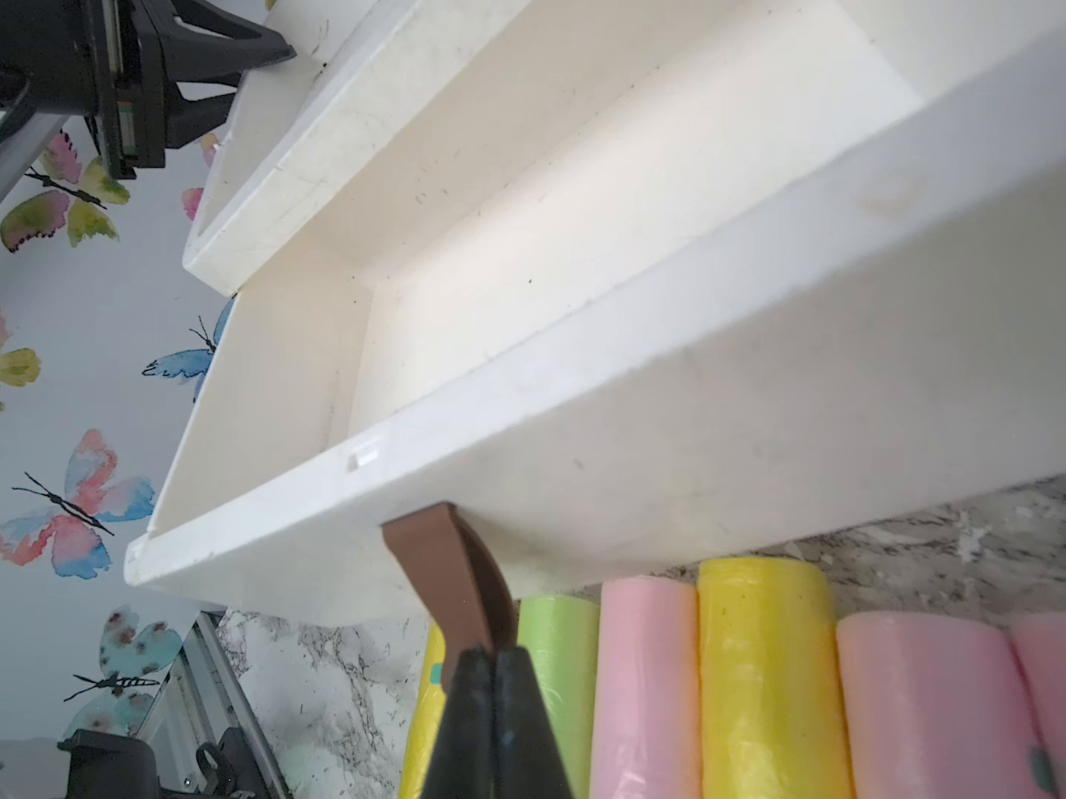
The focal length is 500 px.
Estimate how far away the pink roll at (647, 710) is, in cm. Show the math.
True span ≈ 4.3 cm
Edge pixels: (595, 710), (699, 710)
Apparent span = 699 - 595 = 104 px
Depth = focal length × true span / apparent span = 500 × 4.3 / 104 = 20.7 cm
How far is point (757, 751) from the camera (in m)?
0.180
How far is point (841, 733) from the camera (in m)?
0.175
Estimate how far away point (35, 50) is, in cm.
22.6
